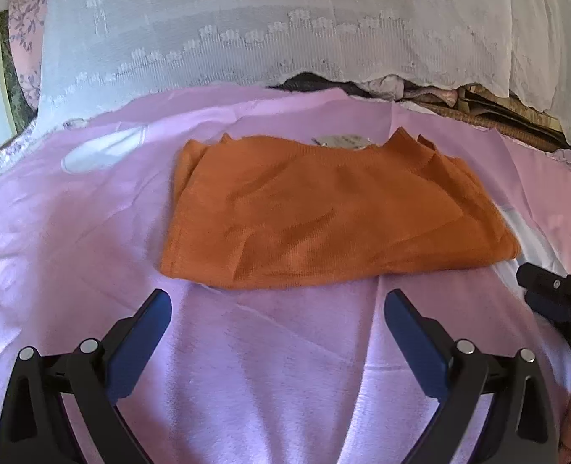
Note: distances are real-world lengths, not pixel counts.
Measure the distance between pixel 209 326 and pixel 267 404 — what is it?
0.193ft

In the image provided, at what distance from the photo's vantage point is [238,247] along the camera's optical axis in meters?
0.175

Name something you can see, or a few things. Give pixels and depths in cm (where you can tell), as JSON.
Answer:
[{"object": "paper tag", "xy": [343, 141], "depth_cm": 35.7}, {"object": "pink blanket", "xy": [238, 365], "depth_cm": 12.7}, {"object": "orange knit garment", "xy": [330, 213], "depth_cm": 19.7}, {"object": "white lace cloth", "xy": [280, 20]}]

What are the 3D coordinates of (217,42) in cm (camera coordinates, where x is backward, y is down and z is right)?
(-50.7, -47.7, -16.9)

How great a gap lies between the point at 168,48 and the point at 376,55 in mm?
541

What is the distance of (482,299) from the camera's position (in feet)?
0.500

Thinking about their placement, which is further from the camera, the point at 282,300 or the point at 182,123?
the point at 182,123

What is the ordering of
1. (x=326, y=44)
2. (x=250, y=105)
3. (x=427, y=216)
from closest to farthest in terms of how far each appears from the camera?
1. (x=427, y=216)
2. (x=250, y=105)
3. (x=326, y=44)

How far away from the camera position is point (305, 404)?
0.111 metres

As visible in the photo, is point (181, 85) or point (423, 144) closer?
point (423, 144)

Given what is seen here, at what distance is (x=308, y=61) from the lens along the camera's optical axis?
536mm

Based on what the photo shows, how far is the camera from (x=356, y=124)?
400 millimetres

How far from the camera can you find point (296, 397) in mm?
114

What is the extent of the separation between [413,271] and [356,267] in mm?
44

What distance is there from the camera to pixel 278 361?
5.12 inches

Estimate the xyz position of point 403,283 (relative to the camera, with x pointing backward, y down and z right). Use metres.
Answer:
(-0.169, 0.038, 0.085)

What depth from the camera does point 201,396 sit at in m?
0.111

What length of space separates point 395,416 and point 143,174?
1.025 ft
